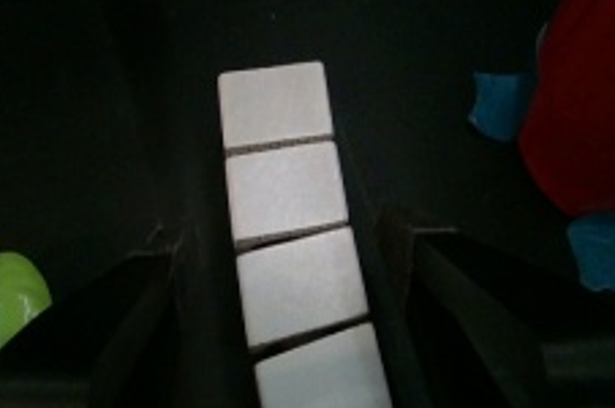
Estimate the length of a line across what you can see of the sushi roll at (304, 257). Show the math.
True size: about 3.6 cm
Edges: (237, 271), (355, 247)
Size in pixels = sqrt((355 - 237)^2 + (271 - 247)^2) = 120 px
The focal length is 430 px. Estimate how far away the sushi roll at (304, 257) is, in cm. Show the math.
Depth = focal length * true size / size in pixels = 430 * 3.6 / 120 = 12.9 cm
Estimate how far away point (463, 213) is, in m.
0.167
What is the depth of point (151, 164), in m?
0.170
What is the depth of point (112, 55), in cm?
18.4
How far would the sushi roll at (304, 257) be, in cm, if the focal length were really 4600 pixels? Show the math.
Depth = focal length * true size / size in pixels = 4600 * 3.6 / 120 = 138.0 cm
